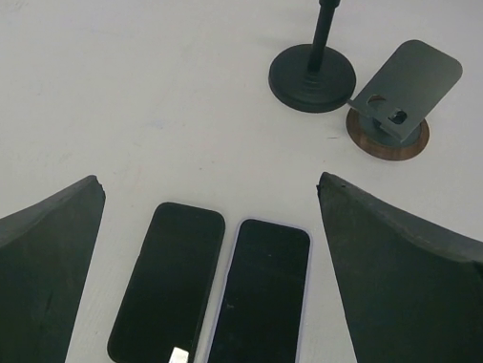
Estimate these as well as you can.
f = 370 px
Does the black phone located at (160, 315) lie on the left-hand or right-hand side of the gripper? left
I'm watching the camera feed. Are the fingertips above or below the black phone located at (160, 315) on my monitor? above
